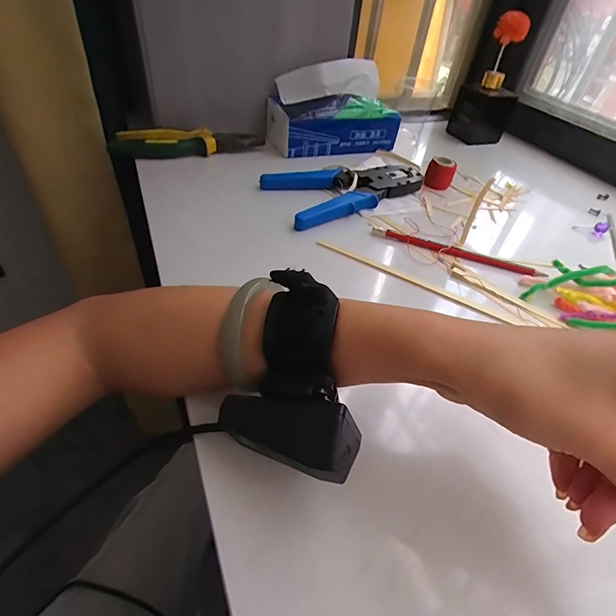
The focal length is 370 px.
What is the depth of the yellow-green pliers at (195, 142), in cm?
49.9
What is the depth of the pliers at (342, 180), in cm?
45.0
